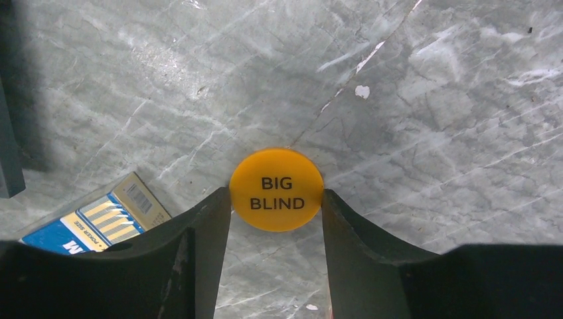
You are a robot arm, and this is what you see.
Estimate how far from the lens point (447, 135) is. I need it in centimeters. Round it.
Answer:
14
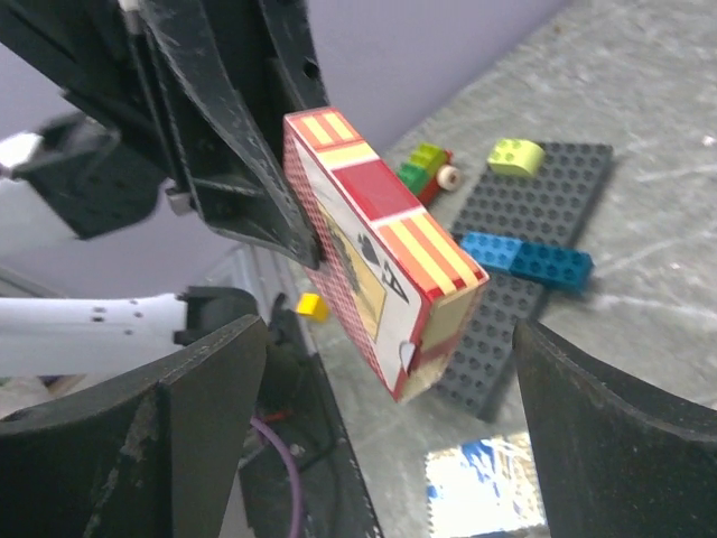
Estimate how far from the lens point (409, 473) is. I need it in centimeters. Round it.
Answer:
41
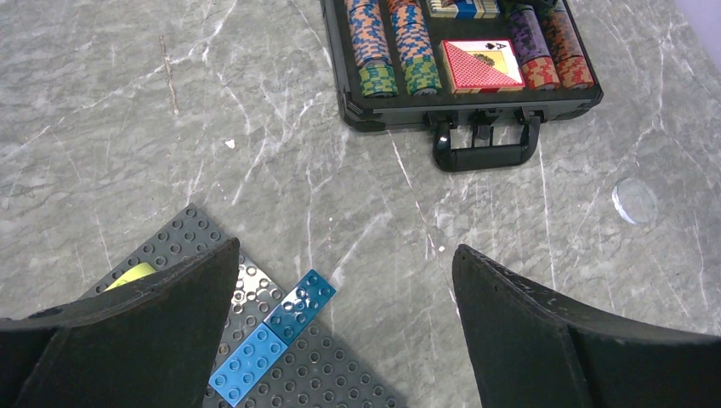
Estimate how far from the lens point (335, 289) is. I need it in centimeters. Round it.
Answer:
37
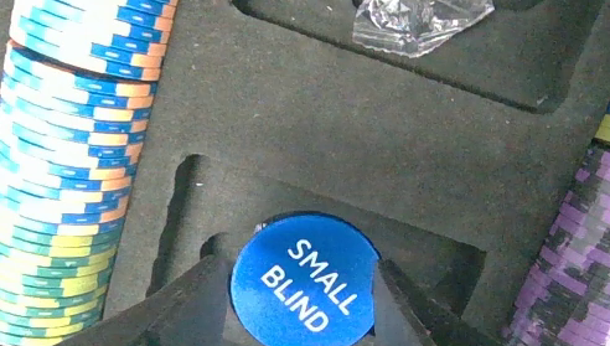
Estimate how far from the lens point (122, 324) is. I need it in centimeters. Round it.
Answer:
9
